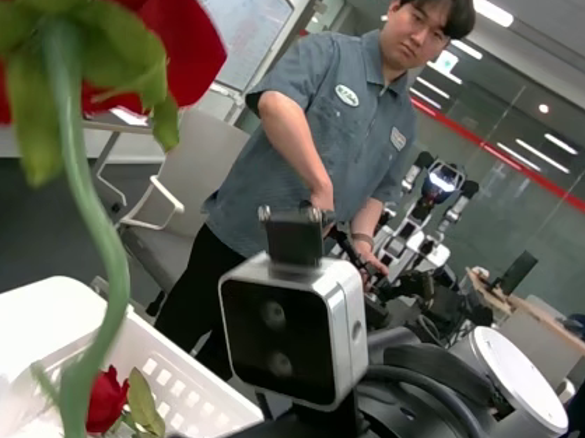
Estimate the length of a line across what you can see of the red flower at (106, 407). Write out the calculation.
Physical span ≈ 8.1 cm
Opposite edges: (101, 434), (114, 368)
Span in the image = √((114 − 101)² + (434 − 368)²) = 67 px
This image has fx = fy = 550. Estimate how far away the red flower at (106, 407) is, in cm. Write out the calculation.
Depth = focal length × physical span ÷ span in the image = 550 × 8.1 ÷ 67 = 66.5 cm
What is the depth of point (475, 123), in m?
5.23
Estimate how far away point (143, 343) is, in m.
0.76
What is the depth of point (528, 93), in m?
5.07
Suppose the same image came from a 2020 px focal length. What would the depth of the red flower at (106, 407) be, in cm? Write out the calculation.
Depth = focal length × physical span ÷ span in the image = 2020 × 8.1 ÷ 67 = 244.2 cm
